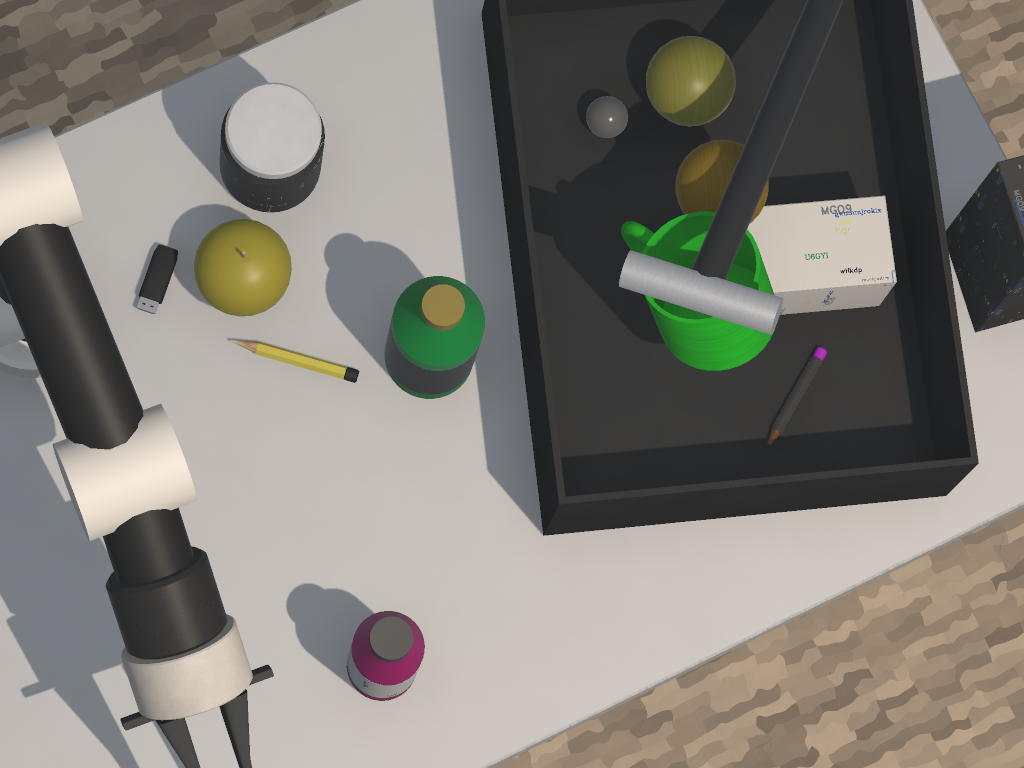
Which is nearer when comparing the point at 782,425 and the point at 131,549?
the point at 131,549

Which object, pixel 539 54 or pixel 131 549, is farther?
pixel 539 54

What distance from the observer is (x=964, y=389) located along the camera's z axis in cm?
278.1

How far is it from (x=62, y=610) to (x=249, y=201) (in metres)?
0.33

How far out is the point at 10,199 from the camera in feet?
8.37

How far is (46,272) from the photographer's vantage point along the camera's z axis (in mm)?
2569

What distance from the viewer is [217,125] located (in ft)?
9.52

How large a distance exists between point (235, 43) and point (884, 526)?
1.09 m

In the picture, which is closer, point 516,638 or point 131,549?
point 131,549

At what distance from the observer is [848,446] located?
288.5 cm

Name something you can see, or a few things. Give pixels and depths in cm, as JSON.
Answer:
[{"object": "hammer", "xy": [741, 196], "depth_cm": 272.8}]

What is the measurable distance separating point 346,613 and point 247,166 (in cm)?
33.0

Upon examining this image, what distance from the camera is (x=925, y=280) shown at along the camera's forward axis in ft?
9.40

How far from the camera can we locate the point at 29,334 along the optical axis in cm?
258.5

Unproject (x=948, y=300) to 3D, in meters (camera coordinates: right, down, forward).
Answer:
(0.311, -0.060, 2.795)

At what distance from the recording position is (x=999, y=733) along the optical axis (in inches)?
143.43

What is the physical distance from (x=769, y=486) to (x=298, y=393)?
358 millimetres

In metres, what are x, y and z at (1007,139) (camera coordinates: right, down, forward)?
(0.477, -0.235, 3.772)
